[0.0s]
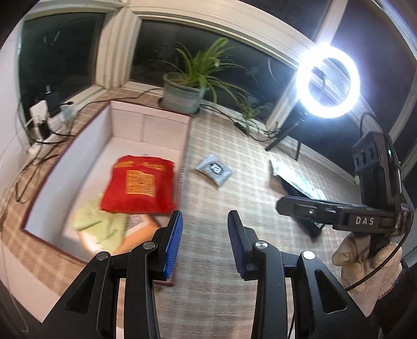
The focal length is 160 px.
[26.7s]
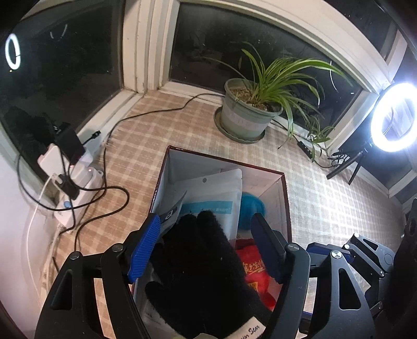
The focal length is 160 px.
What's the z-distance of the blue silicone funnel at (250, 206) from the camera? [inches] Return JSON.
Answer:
{"answer_in": 10}
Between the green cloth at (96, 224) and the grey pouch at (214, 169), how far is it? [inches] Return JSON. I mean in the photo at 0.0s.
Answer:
{"answer_in": 11}
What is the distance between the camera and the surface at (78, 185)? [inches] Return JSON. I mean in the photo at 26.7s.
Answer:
{"answer_in": 8}
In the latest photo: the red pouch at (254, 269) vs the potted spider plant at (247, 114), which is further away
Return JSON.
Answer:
{"answer": "potted spider plant"}
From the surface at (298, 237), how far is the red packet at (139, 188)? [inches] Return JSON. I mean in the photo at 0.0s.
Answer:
{"answer_in": 14}
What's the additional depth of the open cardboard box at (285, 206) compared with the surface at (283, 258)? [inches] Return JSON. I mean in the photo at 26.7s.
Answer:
{"answer_in": 6}
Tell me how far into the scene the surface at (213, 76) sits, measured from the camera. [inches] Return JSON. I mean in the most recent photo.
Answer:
{"answer_in": 18}
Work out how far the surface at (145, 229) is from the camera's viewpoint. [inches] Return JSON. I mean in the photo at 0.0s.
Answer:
{"answer_in": 8}
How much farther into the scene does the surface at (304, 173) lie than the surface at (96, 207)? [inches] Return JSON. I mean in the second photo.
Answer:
{"answer_in": 7}
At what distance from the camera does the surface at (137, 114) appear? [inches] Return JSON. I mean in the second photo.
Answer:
{"answer_in": 15}
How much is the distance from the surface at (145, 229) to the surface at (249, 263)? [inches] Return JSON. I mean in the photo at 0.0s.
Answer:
{"answer_in": 6}
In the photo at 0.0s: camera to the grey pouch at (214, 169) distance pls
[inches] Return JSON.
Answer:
{"answer_in": 15}
